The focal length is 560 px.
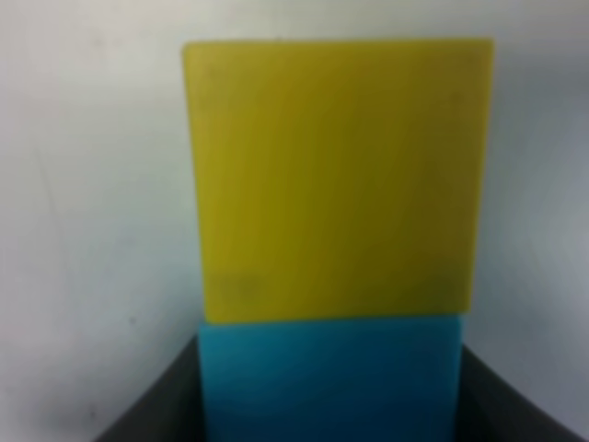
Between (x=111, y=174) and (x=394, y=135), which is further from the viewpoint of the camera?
(x=111, y=174)

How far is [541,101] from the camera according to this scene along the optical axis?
0.12 meters

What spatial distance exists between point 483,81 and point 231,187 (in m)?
0.04

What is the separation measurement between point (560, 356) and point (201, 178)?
2.75 inches

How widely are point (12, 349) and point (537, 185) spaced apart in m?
0.12

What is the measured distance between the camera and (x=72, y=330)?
0.12m

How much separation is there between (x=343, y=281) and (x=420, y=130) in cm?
2.7

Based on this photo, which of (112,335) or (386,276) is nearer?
(386,276)

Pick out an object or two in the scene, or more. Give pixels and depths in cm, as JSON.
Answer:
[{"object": "cyan block", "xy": [330, 379], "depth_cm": 9.7}]

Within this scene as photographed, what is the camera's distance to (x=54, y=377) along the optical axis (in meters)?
0.13

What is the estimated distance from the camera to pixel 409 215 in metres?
0.09

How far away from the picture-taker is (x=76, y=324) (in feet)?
0.40

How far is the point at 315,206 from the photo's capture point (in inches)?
3.50

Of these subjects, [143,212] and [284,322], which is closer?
[284,322]

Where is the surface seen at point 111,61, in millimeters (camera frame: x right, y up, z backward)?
(-35, 30, -107)

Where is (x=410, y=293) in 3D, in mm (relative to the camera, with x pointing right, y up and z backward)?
(19, -12, -94)

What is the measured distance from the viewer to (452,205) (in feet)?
0.30

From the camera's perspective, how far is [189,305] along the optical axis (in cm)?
12.4
